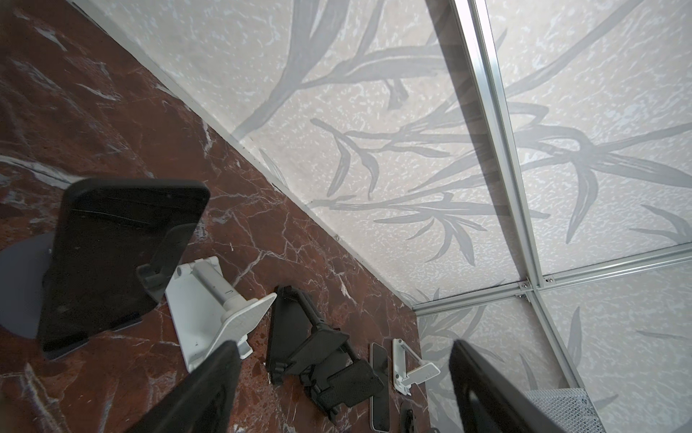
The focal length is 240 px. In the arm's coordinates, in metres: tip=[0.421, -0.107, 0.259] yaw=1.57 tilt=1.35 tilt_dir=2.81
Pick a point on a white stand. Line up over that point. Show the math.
White stand: pixel (193, 293)
Where the gripper would land: (97, 402)
Gap right in the image ≈ 0.032 m
Gap up in the image ≈ 0.093 m
Image right, in the arm's axes = (cos(yaw), sin(yaw)) = (cos(1.57), sin(1.57)) = (0.001, 1.000)
Image up, in the arm's axes = (-sin(yaw), cos(yaw)) = (-1.000, 0.001)
Move = gap right * image right + gap up * image up = 0.032 * (0.001, 1.000) + 0.093 * (-1.000, 0.001) = (-0.093, 0.032) m
New position = tip + move = (0.421, -0.107) + (-0.093, 0.032) = (0.328, -0.075) m
Distance to move = sqrt((-0.093)^2 + 0.032^2) = 0.098 m
Lined up before the move (within 0.02 m)? 0.098 >= 0.02, so no
